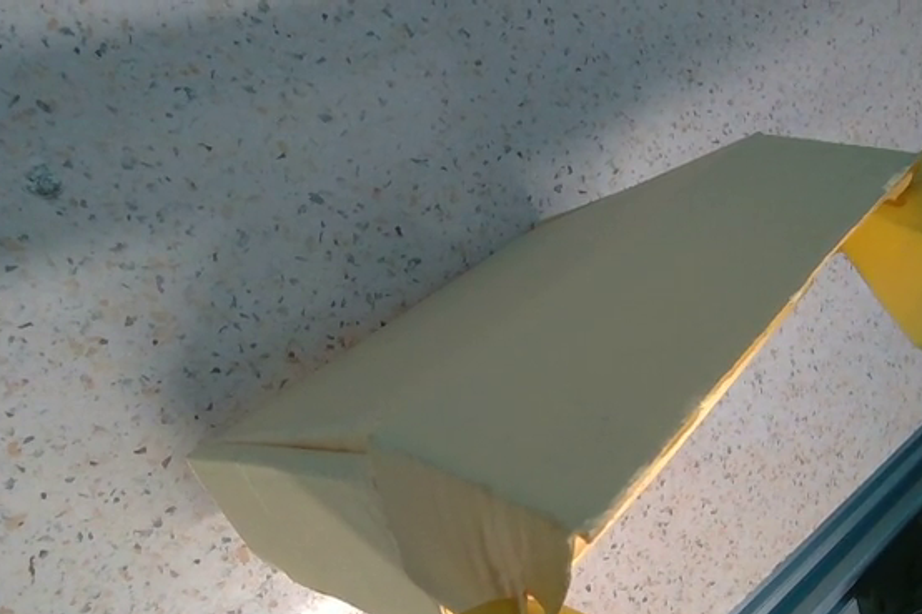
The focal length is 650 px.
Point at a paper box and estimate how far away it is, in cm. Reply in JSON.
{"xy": [435, 475], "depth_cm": 9.2}
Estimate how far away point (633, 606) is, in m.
0.296
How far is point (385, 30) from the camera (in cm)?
21.7
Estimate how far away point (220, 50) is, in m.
0.191
